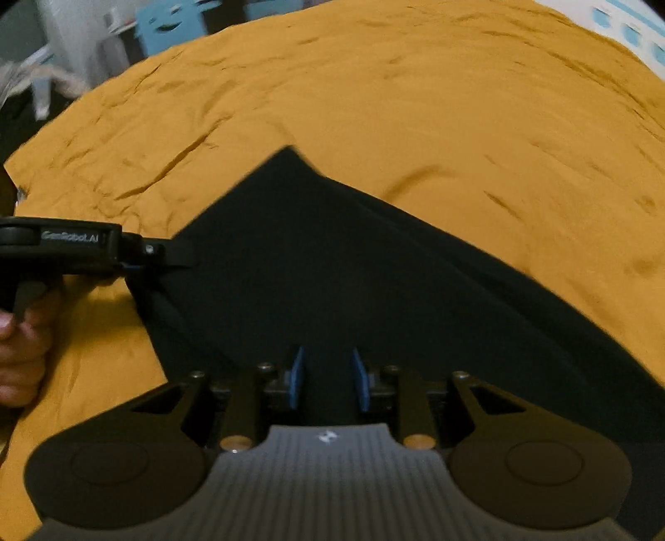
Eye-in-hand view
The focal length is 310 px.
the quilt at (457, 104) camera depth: 0.339 m.
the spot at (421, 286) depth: 0.160 m.
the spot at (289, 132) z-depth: 0.284 m.
